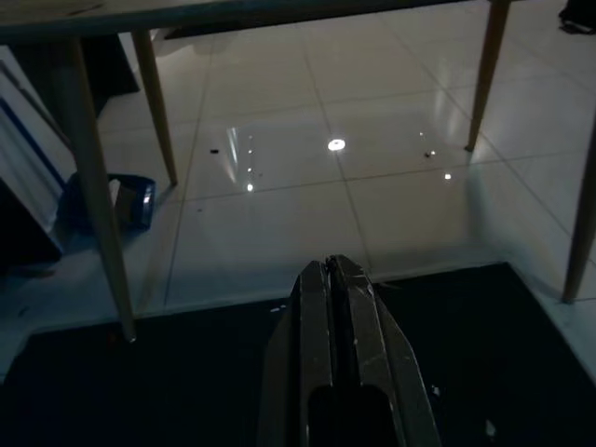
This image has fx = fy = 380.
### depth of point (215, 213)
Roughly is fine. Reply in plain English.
Roughly 1221 millimetres.

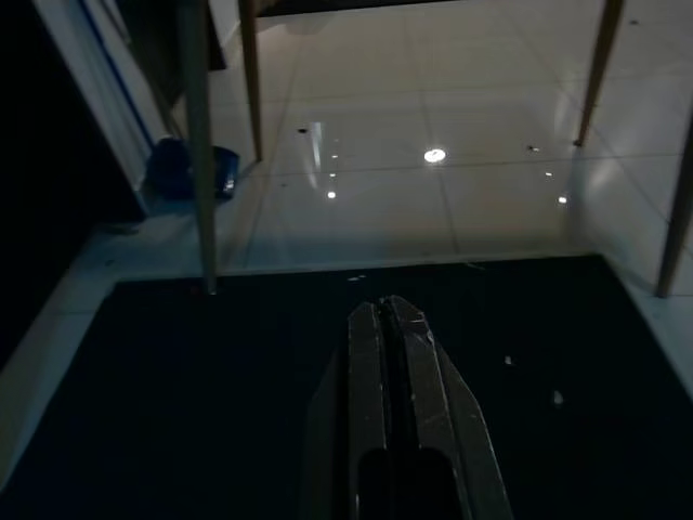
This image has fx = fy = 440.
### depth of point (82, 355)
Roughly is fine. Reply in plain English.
Roughly 995 millimetres.

